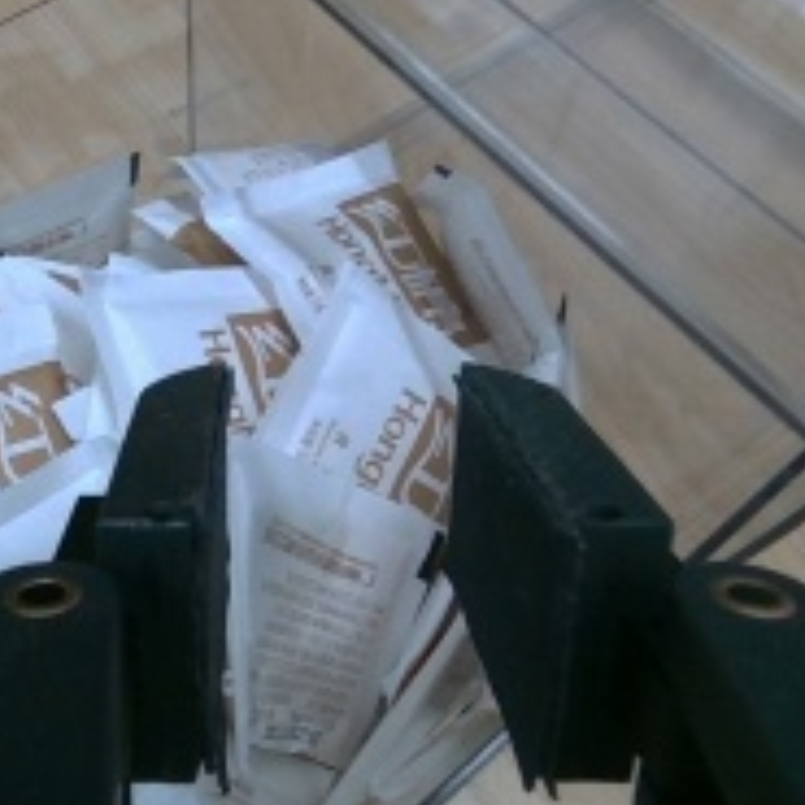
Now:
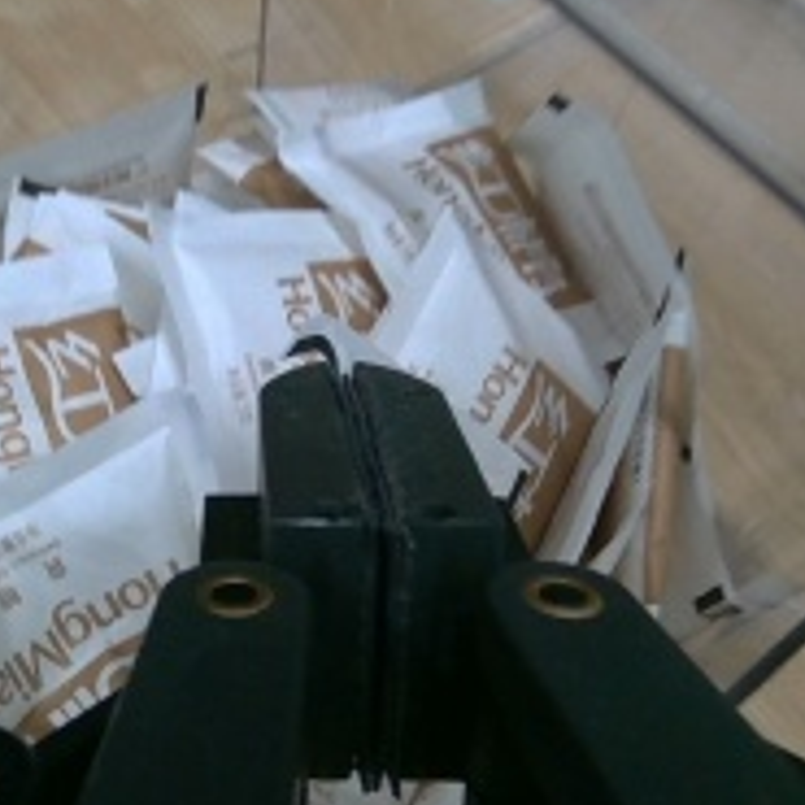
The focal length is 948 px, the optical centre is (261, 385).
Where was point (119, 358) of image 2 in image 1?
[58, 407]
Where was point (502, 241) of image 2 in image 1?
[405, 290]
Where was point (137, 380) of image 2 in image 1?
[74, 426]
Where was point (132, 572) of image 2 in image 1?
hidden
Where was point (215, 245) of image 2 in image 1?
[142, 303]
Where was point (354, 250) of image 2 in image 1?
[270, 302]
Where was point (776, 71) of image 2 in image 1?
[678, 115]
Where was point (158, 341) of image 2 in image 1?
[93, 391]
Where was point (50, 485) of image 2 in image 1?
out of view
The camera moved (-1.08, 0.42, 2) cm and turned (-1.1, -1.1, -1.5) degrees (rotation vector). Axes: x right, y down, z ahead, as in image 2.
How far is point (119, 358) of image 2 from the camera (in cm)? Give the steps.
Same point in image 1: (58, 407)
Lens distortion: small
Without the rotation = (58, 407) rotated by (1.1, 1.1, 1.5) degrees = (77, 384)
Shift in x = 77 - 119 = -42 px
Pixels from centre = 77 - 261 = -184 px
Depth = (focal length * move right - pixels from centre * move ahead) / shift = (948 * (-1.08) - (-184) * 2) / (-42) = (-1023.84 - (-368)) / (-42) = -655.84 / (-42) = 15.6 cm
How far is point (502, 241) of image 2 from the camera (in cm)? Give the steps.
Same point in image 1: (405, 290)
Lens distortion: small
Without the rotation = (405, 290) rotated by (1.1, 1.1, 1.5) degrees = (427, 275)
Shift in x = 427 - 502 = -75 px
Pixels from centre = 427 - 261 = 166 px
Depth = (focal length * move right - pixels from centre * move ahead) / shift = (948 * (-1.08) - 166 * 2) / (-75) = (-1023.84 - 332) / (-75) = -1355.84 / (-75) = 18.1 cm
